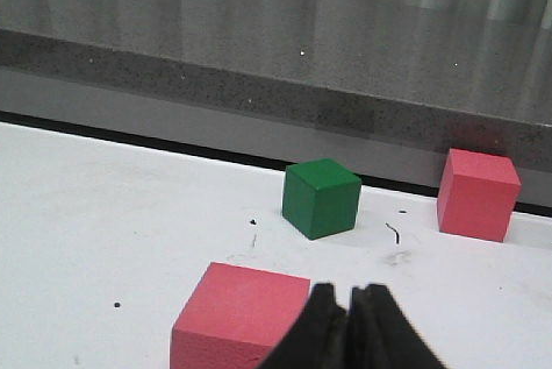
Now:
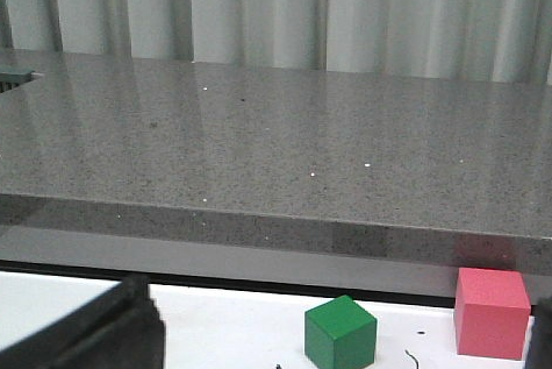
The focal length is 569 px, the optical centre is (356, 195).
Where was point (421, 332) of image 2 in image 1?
[402, 211]
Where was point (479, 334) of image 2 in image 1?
[464, 210]
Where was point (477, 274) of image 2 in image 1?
[467, 154]
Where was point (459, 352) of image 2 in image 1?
[441, 229]
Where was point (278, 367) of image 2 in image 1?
[252, 221]
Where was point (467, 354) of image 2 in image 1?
[449, 232]
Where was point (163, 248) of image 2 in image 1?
[135, 103]
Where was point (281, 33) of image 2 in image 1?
out of view
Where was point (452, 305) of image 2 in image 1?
[436, 193]
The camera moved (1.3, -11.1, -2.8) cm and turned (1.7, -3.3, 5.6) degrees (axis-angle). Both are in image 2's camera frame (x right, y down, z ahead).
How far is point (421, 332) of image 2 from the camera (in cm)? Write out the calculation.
Same point in image 1: (402, 211)
Lens distortion: small
Without the rotation = (402, 211) rotated by (-1.7, 3.3, -5.6) degrees = (437, 222)
Disparity in y = 222 − 332 = -110 px
Pixels from centre = 222 − 195 = 27 px
Depth = (focal length × move down − pixels from centre × move ahead) / disparity = (569 × (-11.1) − 27 × (-2.8)) / (-110) = (-6315.9 − (-75.6)) / (-110) = -6240.3 / (-110) = 56.7 cm
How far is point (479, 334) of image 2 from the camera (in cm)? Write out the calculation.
Same point in image 1: (464, 210)
Lens distortion: small
Without the rotation = (464, 210) rotated by (-1.7, 3.3, -5.6) degrees = (500, 215)
Disparity in y = 215 − 334 = -119 px
Pixels from centre = 215 − 195 = 20 px
Depth = (focal length × move down − pixels from centre × move ahead) / disparity = (569 × (-11.1) − 20 × (-2.8)) / (-119) = (-6315.9 − (-56)) / (-119) = -6259.9 / (-119) = 52.6 cm
